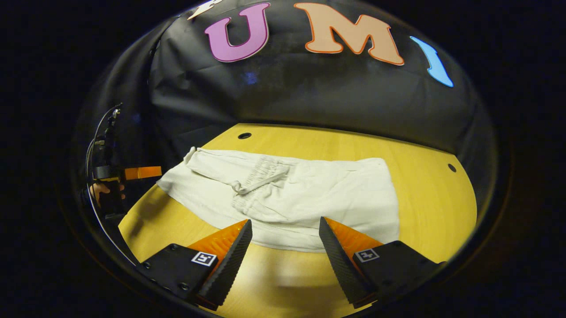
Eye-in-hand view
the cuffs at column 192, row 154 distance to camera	15 inches.
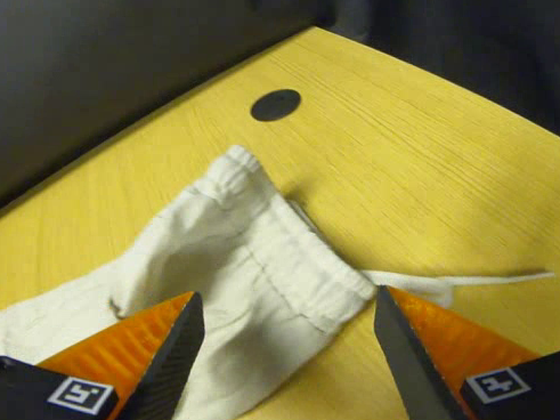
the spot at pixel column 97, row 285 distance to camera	11 inches.
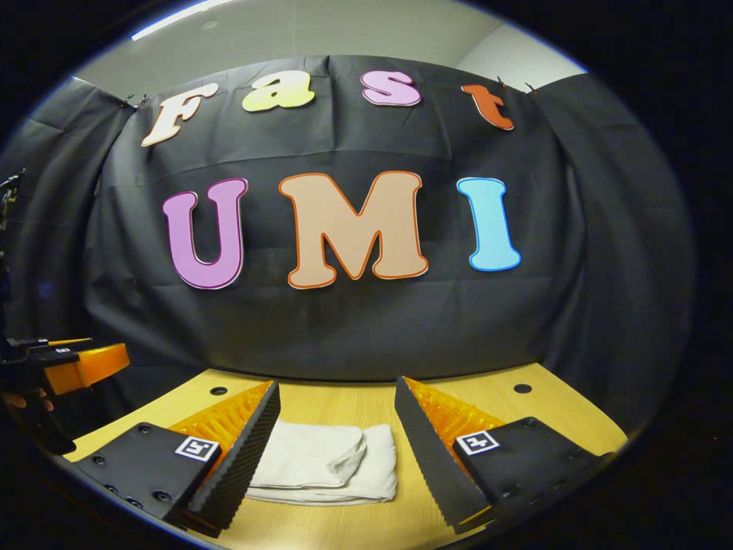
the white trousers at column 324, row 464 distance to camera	12 inches.
